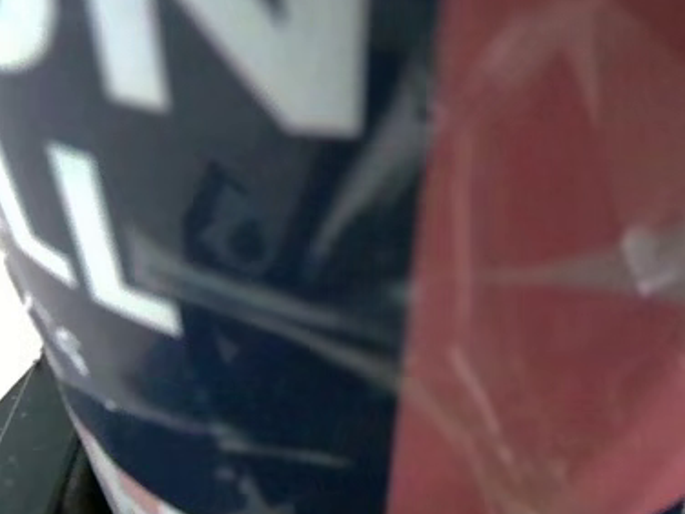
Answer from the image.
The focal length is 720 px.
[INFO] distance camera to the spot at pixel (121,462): 2.2 inches
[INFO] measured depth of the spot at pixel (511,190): 1.5 inches
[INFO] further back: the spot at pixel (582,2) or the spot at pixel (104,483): the spot at pixel (104,483)
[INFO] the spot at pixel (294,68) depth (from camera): 1.4 inches
